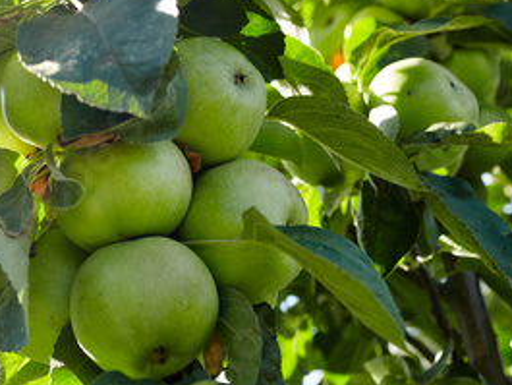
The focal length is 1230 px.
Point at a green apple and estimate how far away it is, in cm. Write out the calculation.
Pixel: (227, 227)
Endpoints: (230, 161), (257, 302)
Apparent size = √((257 − 230)² + (302 − 161)²) = 144 px
Actual size ≈ 6.8 cm
Distance from the camera = focal length × actual size / apparent size = 1230 × 6.8 / 144 = 58.1 cm
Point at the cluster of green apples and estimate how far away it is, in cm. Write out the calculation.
Pixel: (145, 215)
Endpoints: (157, 378), (176, 45)
Apparent size = √((176 − 157)² + (378 − 45)²) = 334 px
Actual size ≈ 15.5 cm
Distance from the camera = focal length × actual size / apparent size = 1230 × 15.5 / 334 = 57.1 cm
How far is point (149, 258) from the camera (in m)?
0.55
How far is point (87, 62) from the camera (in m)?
0.51
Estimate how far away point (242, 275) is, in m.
0.57
